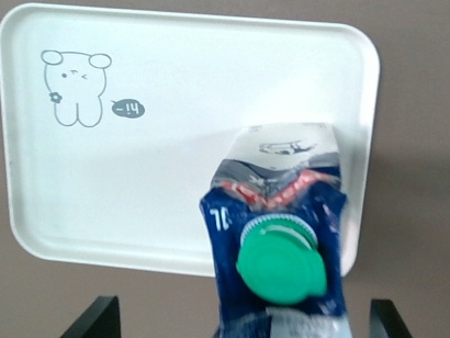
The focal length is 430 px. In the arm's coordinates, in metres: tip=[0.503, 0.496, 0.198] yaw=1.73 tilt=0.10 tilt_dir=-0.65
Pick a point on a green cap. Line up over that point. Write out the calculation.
Green cap: at (280, 266)
Spot straight below the gripper: (253, 293)
Offset right in the picture ≈ 0.011 m
Offset up in the picture ≈ 0.012 m
Picture right, in the arm's axes = (cos(yaw), sin(yaw)) = (cos(1.73), sin(1.73)) = (-0.159, 0.987)
Picture up, in the arm's axes = (-sin(yaw), cos(yaw)) = (-0.987, -0.159)
Move = offset right * picture right + offset up * picture up = 0.011 * (-0.159, 0.987) + 0.012 * (-0.987, -0.159) = (-0.014, 0.009) m
Target = tip + move = (0.503, 0.496) + (-0.014, 0.009) = (0.489, 0.505) m
Distance to move = sqrt((-0.014)^2 + 0.009^2) = 0.017 m
Lined up already (within 0.02 m)? 0.017 < 0.02, so yes
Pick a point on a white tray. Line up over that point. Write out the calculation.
White tray: at (107, 187)
Spot straight below the gripper: (253, 293)
Offset right in the picture ≈ -0.153 m
Offset up in the picture ≈ -0.008 m (measured in the arm's xy plane; from this camera angle, the point appears above the landing spot)
Picture right, in the arm's axes = (cos(yaw), sin(yaw)) = (cos(1.73), sin(1.73)) = (-0.159, 0.987)
Picture up, in the arm's axes = (-sin(yaw), cos(yaw)) = (-0.987, -0.159)
Move = offset right * picture right + offset up * picture up = -0.153 * (-0.159, 0.987) + (-0.008) * (-0.987, -0.159) = (0.032, -0.150) m
Target = tip + move = (0.503, 0.496) + (0.032, -0.150) = (0.535, 0.346) m
Distance to move = sqrt(0.032^2 + (-0.150)^2) = 0.153 m
Lined up already (within 0.02 m)? 0.153 >= 0.02, so no
